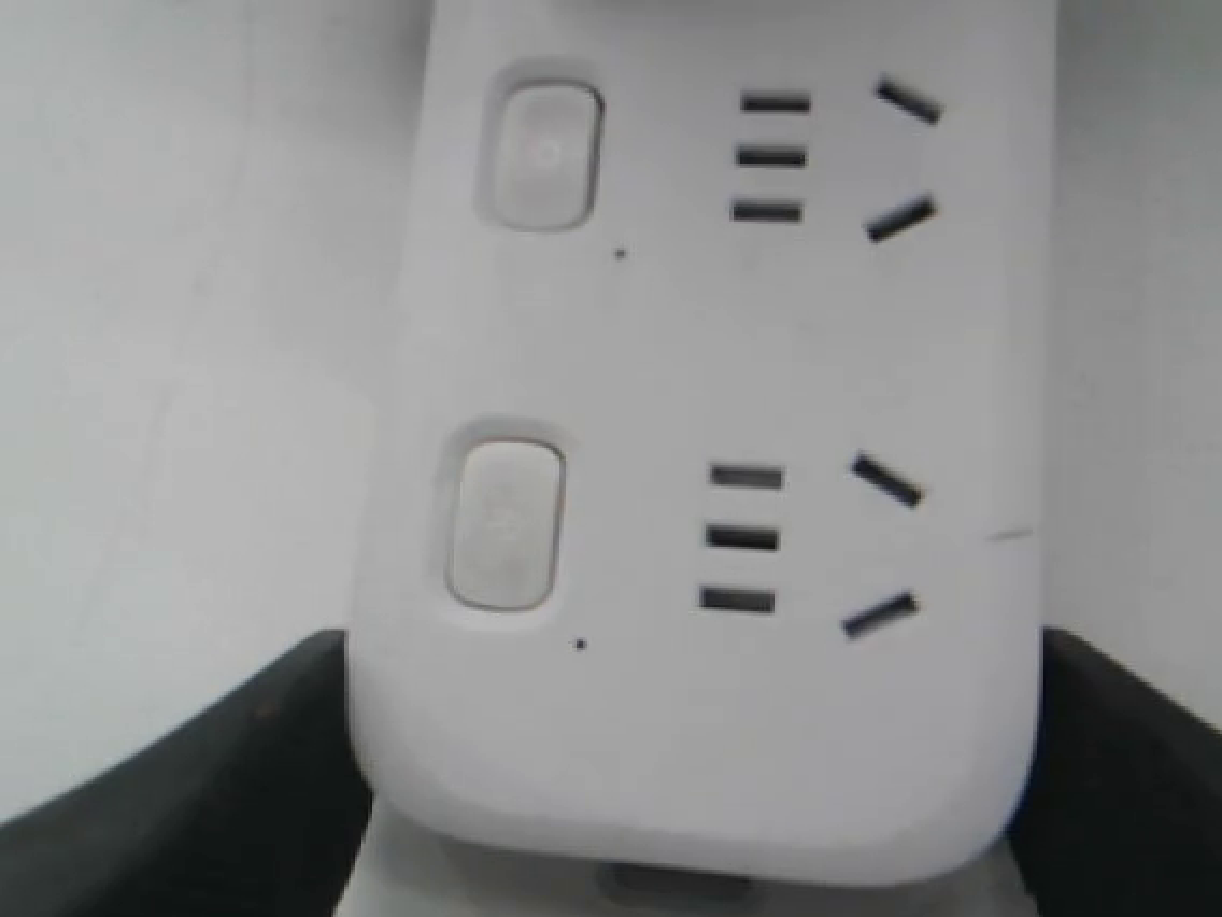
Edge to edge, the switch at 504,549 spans 0.011 m.
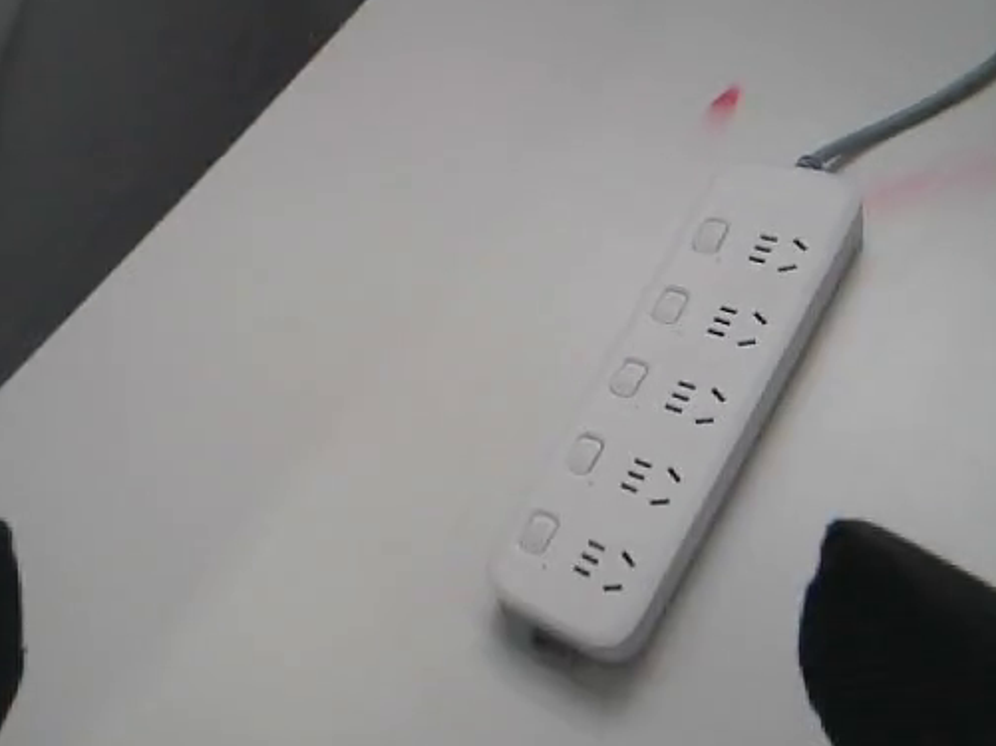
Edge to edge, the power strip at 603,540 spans 0.073 m.
